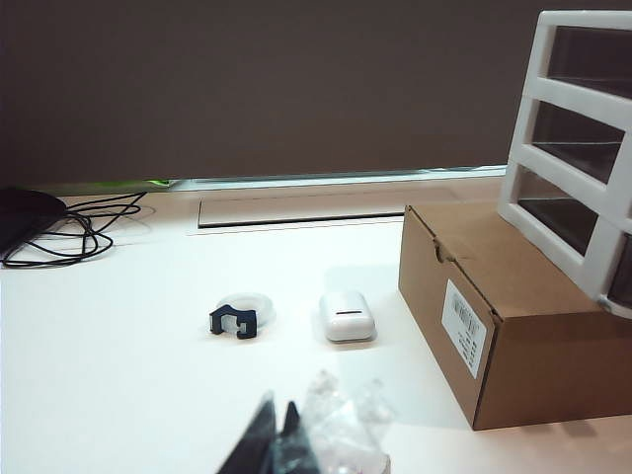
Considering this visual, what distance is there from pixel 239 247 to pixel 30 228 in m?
0.248

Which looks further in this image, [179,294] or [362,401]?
[179,294]

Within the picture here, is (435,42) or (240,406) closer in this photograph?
(240,406)

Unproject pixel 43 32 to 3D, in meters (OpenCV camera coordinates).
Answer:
(-0.351, -0.258, 0.561)

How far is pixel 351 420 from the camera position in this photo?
303 millimetres

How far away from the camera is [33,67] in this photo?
1.900ft

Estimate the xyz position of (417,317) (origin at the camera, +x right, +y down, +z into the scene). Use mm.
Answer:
(82, 70, 394)

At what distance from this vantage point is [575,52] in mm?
307

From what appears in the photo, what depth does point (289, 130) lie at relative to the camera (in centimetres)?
66.7

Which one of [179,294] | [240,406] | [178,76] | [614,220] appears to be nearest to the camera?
[614,220]

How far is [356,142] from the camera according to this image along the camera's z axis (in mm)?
692

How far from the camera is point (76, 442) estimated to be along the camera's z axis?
28.5cm

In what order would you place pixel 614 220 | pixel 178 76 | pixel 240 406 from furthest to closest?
pixel 178 76 → pixel 240 406 → pixel 614 220

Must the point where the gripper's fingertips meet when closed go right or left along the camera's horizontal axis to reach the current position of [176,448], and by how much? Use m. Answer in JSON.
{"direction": "left", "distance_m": 0.084}

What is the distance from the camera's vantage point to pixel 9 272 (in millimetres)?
467

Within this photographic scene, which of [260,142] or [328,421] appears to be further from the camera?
[260,142]

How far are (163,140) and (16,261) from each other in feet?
0.830

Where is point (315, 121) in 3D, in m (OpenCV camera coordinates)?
(-0.013, -0.173, 0.667)

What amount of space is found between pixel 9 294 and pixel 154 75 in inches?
13.07

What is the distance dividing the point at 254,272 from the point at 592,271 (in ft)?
1.013

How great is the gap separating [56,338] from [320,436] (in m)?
0.240

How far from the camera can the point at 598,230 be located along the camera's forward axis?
0.272 meters

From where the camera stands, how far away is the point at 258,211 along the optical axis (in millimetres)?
617

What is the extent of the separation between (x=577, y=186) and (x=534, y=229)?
55 mm

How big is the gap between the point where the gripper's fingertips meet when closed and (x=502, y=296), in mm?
218

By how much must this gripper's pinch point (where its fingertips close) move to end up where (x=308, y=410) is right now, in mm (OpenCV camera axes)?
(-2, 81, 216)

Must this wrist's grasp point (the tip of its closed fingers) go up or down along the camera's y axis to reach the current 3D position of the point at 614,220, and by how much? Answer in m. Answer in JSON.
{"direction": "up", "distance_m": 0.048}
